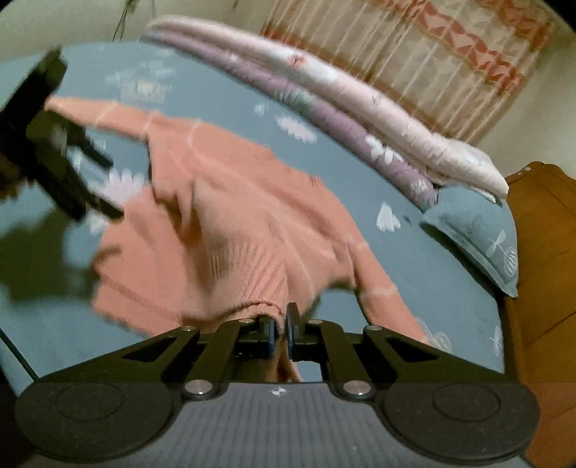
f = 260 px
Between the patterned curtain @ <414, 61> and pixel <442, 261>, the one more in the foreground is pixel <442, 261>.
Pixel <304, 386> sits 0.059 meters from the camera.
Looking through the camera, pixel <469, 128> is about 1.642 meters away.
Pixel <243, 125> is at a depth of 0.647 meters.
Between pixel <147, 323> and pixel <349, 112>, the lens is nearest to pixel <147, 323>.
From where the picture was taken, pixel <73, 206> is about 0.184 meters away.
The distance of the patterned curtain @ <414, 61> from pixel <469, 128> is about 0.715 meters.
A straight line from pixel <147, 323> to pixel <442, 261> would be 0.727 meters long.
